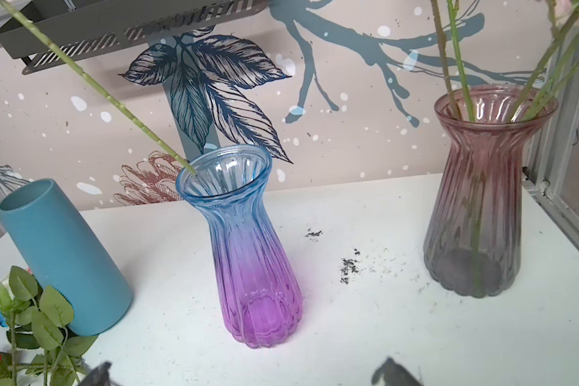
Q: Which side edge of the image, right or left, would the blue cylinder vase reach if pushed sideways along the longest route out?
A: right
Q: Which half of the photo would you search to find the blue cylinder vase, left or right?
A: left
